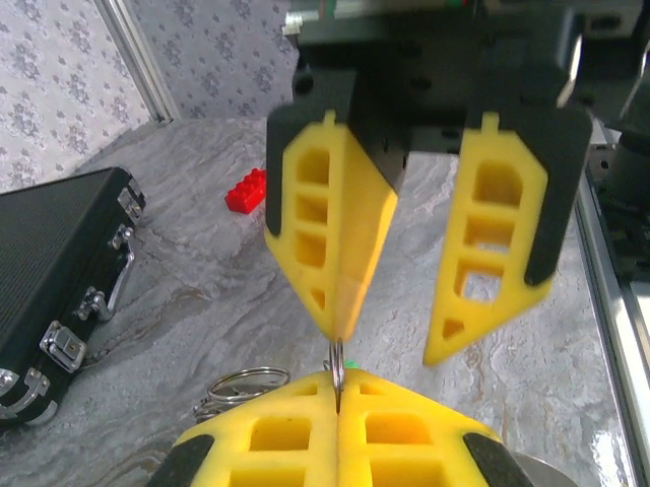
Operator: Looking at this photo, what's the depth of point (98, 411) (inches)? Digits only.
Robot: 12.2
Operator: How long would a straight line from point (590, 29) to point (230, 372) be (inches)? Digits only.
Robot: 12.0
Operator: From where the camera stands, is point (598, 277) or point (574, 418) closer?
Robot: point (574, 418)
